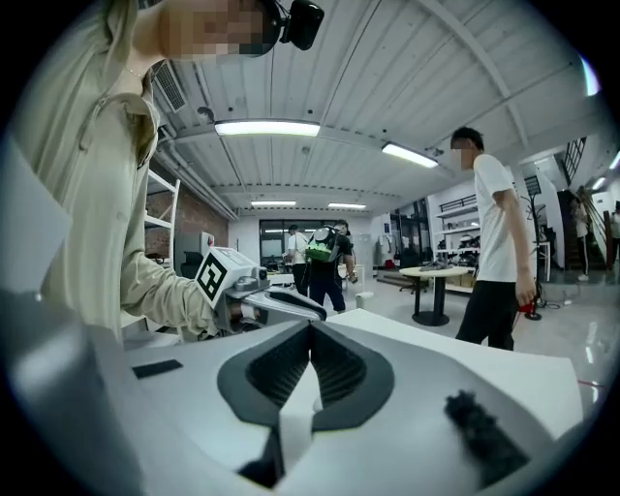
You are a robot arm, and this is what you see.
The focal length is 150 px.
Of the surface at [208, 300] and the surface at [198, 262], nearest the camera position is the surface at [208, 300].
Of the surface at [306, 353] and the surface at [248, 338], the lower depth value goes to the surface at [248, 338].
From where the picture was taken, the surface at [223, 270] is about 8 in away.
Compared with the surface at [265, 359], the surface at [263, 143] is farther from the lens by 70 in.
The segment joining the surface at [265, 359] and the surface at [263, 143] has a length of 98 in.
